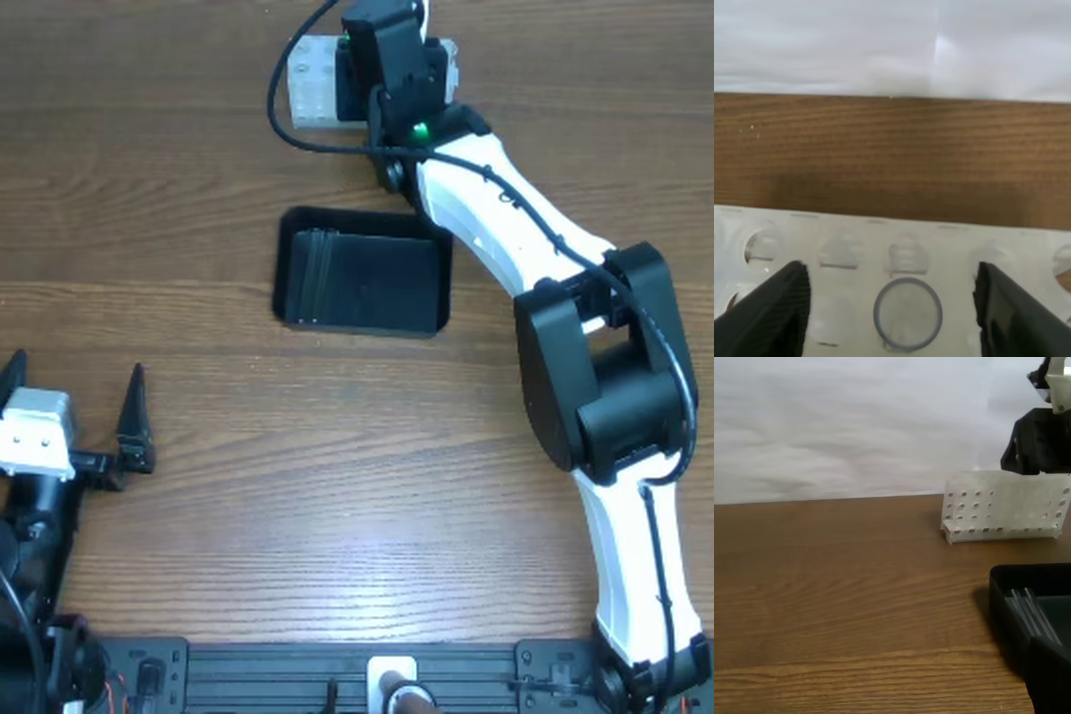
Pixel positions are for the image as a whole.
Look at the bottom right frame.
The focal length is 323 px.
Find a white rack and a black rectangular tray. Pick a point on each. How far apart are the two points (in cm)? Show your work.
White rack: at (1005, 509), depth ≈ 47.0 cm
Black rectangular tray: at (1000, 593), depth ≈ 32.3 cm
Gap in the image plane ≈ 11.9 cm
Depth gap = 47.0 - 32.3 = 14.7 cm
Total distance = √(gap in the image plane² + depth gap²) = √(11.9² + 14.7²) = 18.9 cm
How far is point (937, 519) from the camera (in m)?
0.557
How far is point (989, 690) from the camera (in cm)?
27.4
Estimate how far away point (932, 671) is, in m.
0.291
